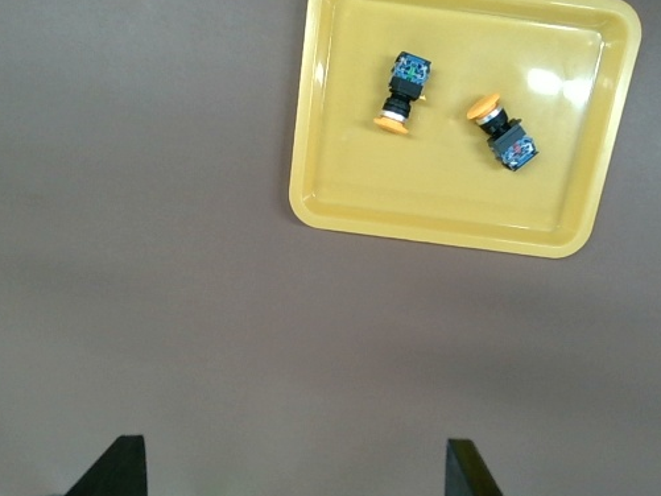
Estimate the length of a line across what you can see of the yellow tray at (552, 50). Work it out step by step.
Physical size ≈ 33.4 cm
Opposite edges: (299, 91), (614, 132)
Size in pixels = √((614 − 299)² + (132 − 91)²) = 318 px
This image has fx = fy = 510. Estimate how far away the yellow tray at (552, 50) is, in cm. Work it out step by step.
Depth = focal length × physical size / size in pixels = 510 × 33.4 / 318 = 53.6 cm
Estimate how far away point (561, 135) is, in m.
0.558
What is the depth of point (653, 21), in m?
0.524
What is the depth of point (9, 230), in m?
0.604
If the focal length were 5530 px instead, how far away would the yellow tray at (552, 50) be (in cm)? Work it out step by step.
Depth = focal length × physical size / size in pixels = 5530 × 33.4 / 318 = 580.8 cm
